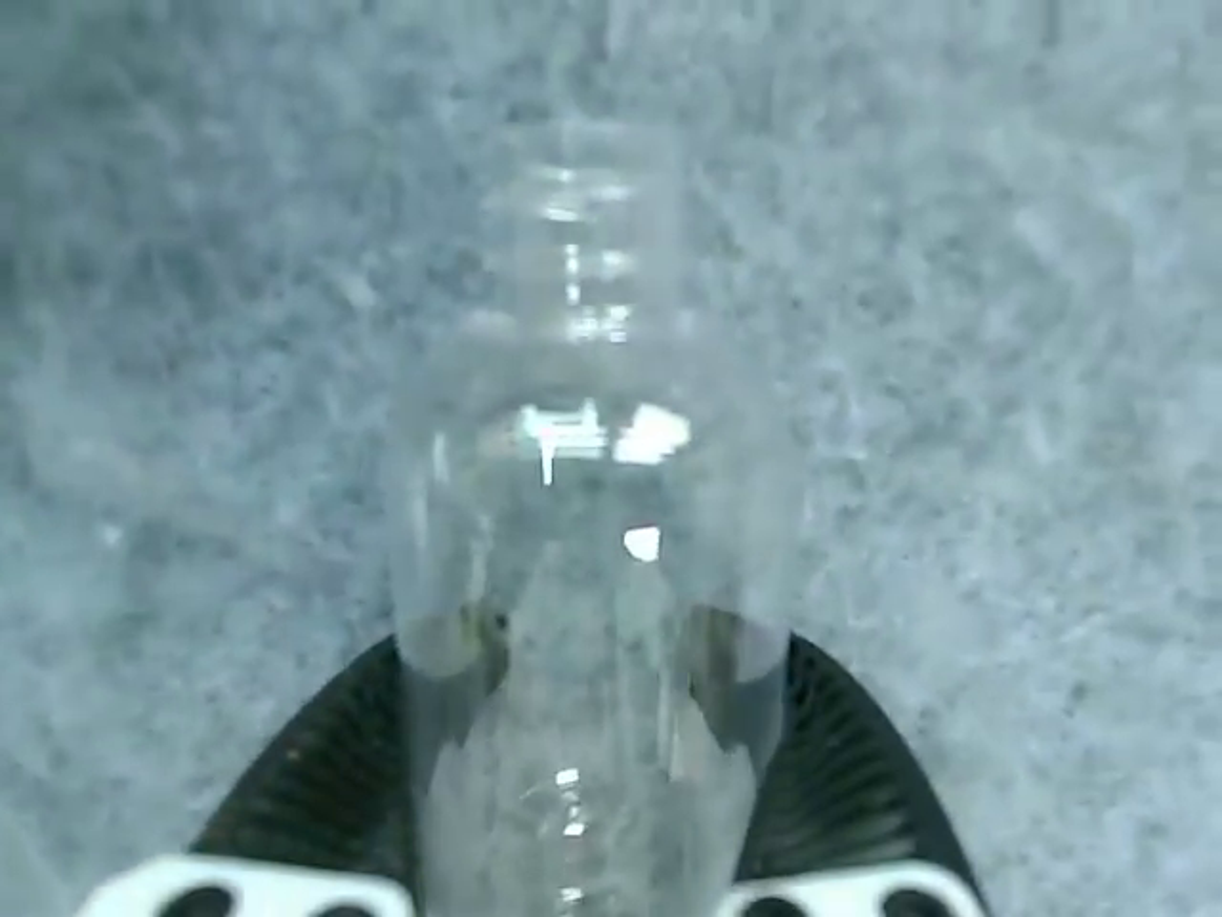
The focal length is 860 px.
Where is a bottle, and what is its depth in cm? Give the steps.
Location: (596, 486)
Edge pixels: (392, 517), (793, 517)
Apparent span = 793 - 392 = 401 px
Real span ≈ 5.1 cm
Distance from the camera = focal length * real span / apparent span = 860 * 5.1 / 401 = 10.9 cm
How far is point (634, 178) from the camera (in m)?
0.105
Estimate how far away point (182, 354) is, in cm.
10.8
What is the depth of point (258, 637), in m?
0.116
